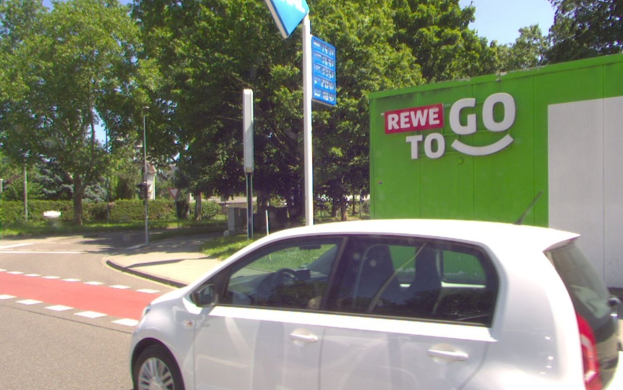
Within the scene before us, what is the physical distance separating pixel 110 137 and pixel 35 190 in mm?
11686

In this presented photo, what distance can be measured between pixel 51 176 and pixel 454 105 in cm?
5931

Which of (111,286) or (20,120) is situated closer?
(111,286)

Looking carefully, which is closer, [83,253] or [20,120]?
[83,253]

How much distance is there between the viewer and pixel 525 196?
327 inches

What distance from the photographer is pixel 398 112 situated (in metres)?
9.74

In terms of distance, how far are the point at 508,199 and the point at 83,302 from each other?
7.83m

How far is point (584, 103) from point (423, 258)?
6519 millimetres

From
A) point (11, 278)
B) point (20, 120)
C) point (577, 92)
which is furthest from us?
point (20, 120)

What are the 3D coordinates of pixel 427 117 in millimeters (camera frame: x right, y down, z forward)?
(2346, -1497, 9350)

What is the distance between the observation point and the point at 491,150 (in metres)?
8.56

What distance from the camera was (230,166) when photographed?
80.3ft

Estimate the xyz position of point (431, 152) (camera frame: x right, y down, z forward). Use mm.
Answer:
(2410, -822, 9289)

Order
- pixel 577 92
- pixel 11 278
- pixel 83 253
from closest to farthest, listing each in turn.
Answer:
pixel 577 92 < pixel 11 278 < pixel 83 253

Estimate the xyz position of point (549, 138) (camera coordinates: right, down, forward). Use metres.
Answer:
(4.22, -0.96, 8.10)

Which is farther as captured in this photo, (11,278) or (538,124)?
(11,278)

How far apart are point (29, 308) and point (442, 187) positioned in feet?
25.0

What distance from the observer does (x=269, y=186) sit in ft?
90.5

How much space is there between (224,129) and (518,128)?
19.2m

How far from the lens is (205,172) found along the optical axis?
2298 cm

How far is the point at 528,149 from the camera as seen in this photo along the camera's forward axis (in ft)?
27.2

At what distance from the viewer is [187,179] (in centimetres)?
2615

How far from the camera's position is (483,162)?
8.77m
